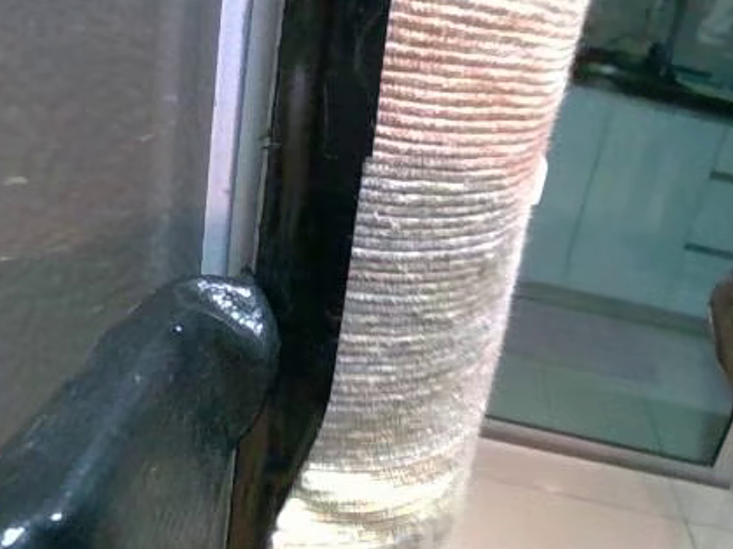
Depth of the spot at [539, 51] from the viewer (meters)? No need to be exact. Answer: roughly 0.09 m
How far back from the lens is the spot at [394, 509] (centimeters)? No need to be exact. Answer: roughly 11 cm
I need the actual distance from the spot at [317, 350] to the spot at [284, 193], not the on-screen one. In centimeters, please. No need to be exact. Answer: roughly 2 cm
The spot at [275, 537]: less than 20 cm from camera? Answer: yes
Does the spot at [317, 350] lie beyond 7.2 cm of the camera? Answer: yes
